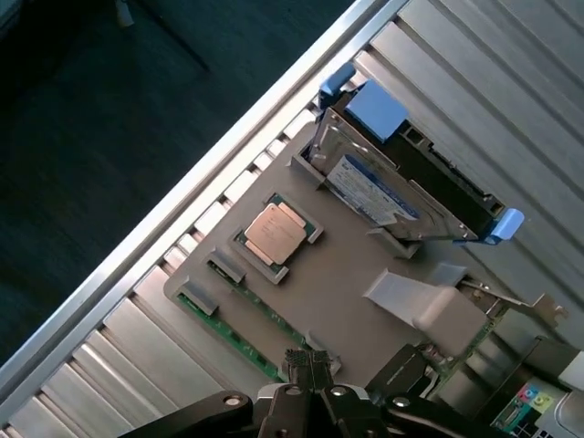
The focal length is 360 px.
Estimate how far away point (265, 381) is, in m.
0.322
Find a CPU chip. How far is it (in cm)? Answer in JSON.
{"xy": [275, 231], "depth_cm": 30.9}
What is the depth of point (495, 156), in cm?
34.3
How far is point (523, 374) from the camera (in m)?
0.314
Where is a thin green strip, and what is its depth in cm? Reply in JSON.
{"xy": [233, 340], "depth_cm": 29.7}
